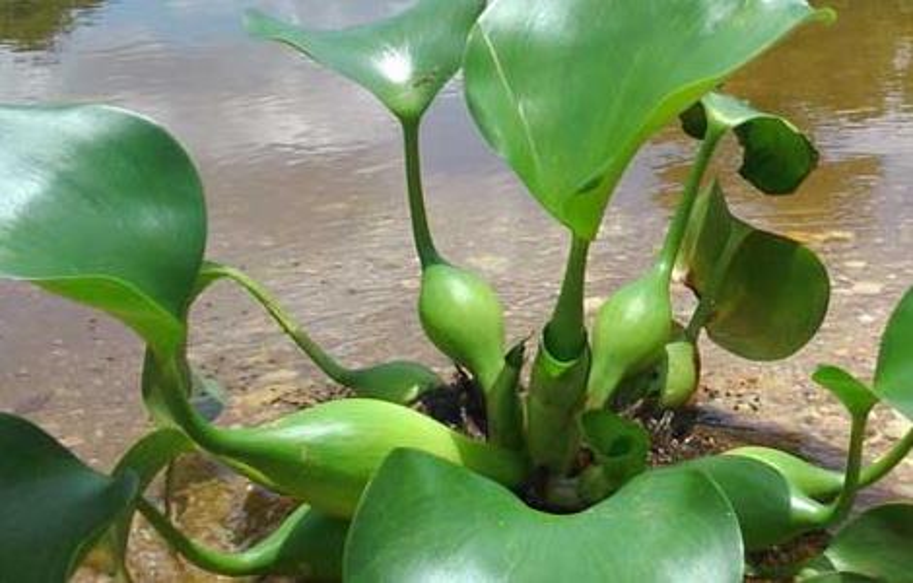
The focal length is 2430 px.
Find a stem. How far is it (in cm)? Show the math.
Location: (688, 199)
Edges: (663, 274), (715, 125)
Apparent size = √((715 - 663)² + (274 - 125)²) = 158 px
Physical size ≈ 5.1 cm
Distance from the camera = focal length · physical size / apparent size = 2430 · 5.1 / 158 = 78.4 cm
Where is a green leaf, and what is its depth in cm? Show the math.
Location: (752, 282)
Edges: (694, 214), (803, 344)
Apparent size = √((803 - 694)² + (344 - 214)²) = 170 px
Physical size ≈ 5.7 cm
Distance from the camera = focal length · physical size / apparent size = 2430 · 5.7 / 170 = 81.5 cm
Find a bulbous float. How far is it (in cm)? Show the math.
Location: (350, 449)
Edges: (202, 445), (513, 453)
Apparent size = √((513 - 202)² + (453 - 445)²) = 311 px
Physical size ≈ 8.9 cm
Distance from the camera = focal length · physical size / apparent size = 2430 · 8.9 / 311 = 69.5 cm
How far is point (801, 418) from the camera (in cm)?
86.9
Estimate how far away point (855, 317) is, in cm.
95.1
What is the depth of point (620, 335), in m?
0.750
